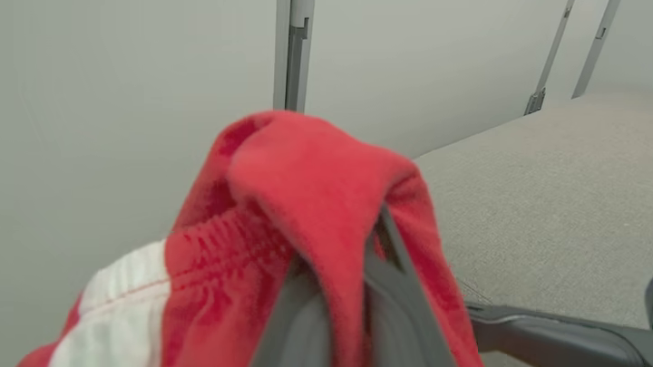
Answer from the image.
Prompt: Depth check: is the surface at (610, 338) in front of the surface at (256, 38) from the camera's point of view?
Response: yes

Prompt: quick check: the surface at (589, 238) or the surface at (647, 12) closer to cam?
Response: surface at (589, 238)

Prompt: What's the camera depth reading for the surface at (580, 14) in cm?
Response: 134.3

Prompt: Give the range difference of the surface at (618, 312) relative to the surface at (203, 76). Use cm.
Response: -21.8

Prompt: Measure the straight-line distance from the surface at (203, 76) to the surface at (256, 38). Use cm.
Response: 9.6

